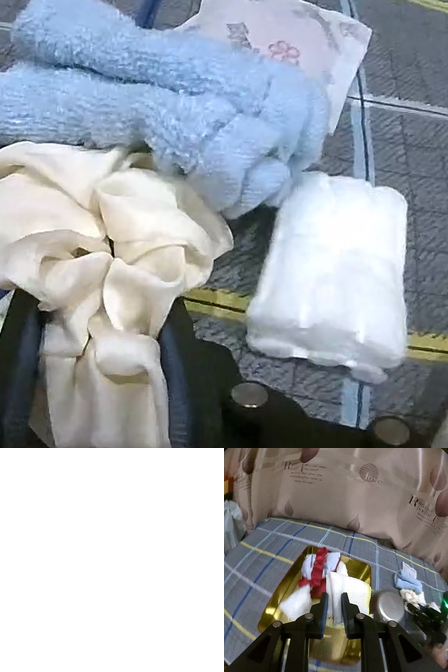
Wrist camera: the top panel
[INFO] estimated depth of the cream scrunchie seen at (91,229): 11 centimetres
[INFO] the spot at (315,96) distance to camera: 14 centimetres
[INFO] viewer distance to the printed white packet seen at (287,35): 20 centimetres
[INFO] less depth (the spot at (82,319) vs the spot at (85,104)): The spot at (82,319)
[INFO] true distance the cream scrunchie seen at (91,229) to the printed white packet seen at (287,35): 13 centimetres
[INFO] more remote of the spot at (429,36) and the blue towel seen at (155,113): The spot at (429,36)
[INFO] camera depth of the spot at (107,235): 11 centimetres
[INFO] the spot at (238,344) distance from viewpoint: 13 centimetres
